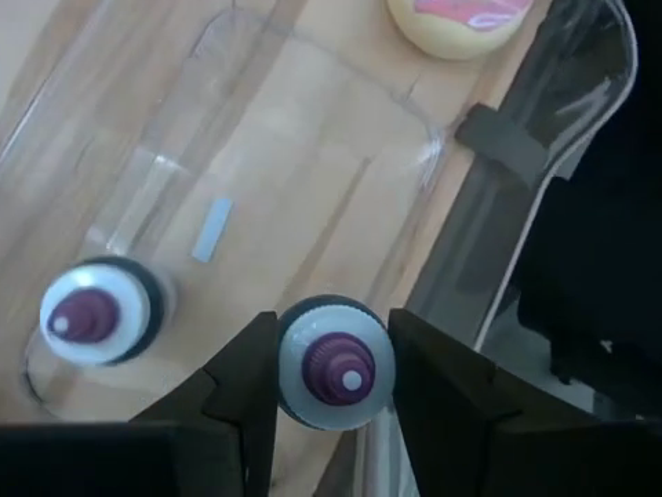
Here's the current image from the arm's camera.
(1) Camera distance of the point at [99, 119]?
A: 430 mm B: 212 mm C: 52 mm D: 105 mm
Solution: B
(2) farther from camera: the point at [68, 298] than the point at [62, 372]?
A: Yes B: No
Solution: B
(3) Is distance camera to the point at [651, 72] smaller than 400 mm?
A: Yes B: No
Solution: B
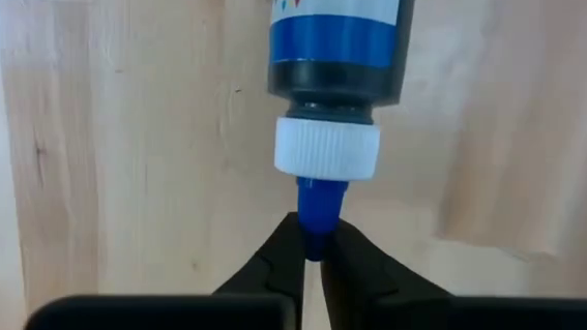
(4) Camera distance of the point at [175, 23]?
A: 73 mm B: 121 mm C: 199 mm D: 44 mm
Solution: B
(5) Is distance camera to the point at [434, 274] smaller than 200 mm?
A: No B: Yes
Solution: B
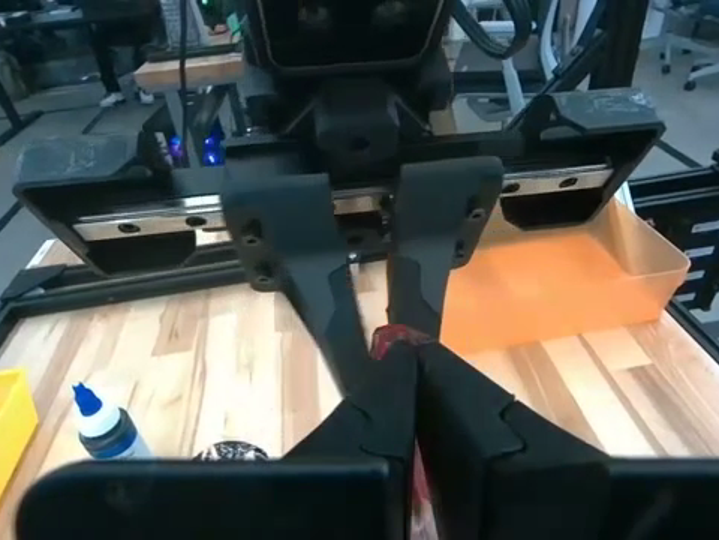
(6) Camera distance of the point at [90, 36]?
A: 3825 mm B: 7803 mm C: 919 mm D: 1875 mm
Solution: A
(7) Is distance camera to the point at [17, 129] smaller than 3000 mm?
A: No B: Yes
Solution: A
